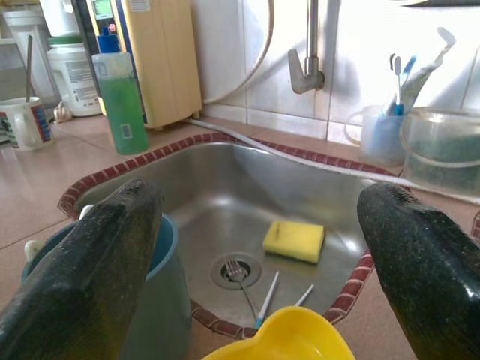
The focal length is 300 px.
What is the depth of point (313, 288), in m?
0.454
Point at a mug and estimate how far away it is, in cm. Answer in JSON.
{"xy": [24, 123], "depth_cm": 56.9}
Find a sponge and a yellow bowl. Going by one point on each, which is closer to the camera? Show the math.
Sponge: at (298, 240), depth ≈ 51.7 cm
Yellow bowl: at (295, 333), depth ≈ 14.2 cm
Depths: 14.2 < 51.7
Closer to the camera: yellow bowl
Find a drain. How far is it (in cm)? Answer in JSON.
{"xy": [219, 274], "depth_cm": 50.5}
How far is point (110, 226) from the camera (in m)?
0.066
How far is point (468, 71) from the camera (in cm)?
39.8
